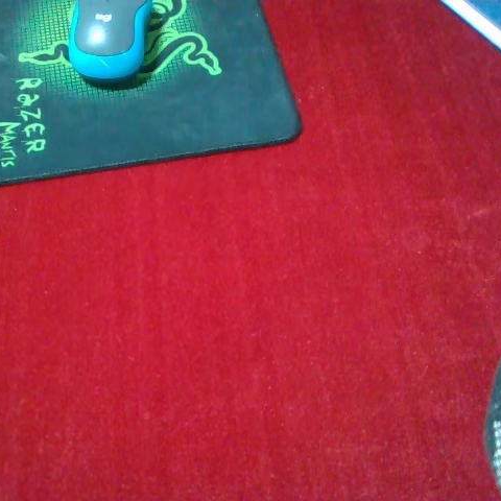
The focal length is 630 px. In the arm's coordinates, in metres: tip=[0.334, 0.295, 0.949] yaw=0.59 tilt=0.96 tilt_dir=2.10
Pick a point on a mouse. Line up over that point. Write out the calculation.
Mouse: at (109, 28)
Going straight down, the gripper lands: below the picture
Gap right in the picture ≈ -0.051 m
Gap up in the picture ≈ 0.332 m
Picture right, in the arm's axes = (cos(yaw), sin(yaw)) = (cos(0.59), sin(0.59)) = (0.831, 0.556)
Picture up, in the arm's axes = (-sin(yaw), cos(yaw)) = (-0.556, 0.831)
Move = gap right × picture right + gap up × picture up = -0.051 × (0.831, 0.556) + 0.332 × (-0.556, 0.831) = (-0.227, 0.248) m
Goal = tip + move = (0.334, 0.295) + (-0.227, 0.248) = (0.107, 0.543) m
Length of the move = √((-0.227)² + 0.248²) = 0.336 m
Already lined up (within 0.02 m)? 0.336 ≥ 0.02, so no
